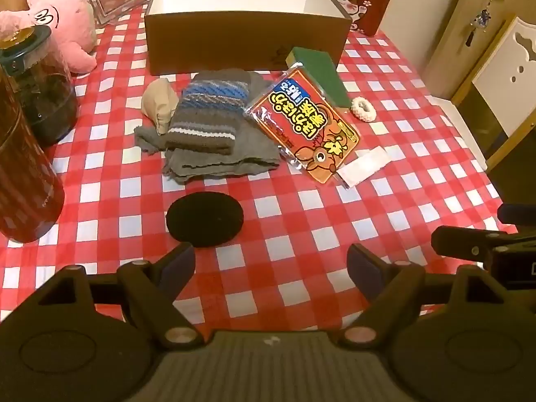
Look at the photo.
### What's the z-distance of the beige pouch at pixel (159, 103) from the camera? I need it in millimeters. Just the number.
388

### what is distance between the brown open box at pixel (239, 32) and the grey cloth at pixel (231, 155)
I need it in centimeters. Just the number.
21.9

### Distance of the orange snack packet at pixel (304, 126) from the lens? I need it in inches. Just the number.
15.8

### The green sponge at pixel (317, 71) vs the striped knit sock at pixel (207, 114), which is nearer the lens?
striped knit sock

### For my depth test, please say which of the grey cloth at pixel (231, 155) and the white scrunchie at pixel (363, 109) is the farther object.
white scrunchie

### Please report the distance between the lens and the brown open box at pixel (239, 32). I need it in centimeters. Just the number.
45.1

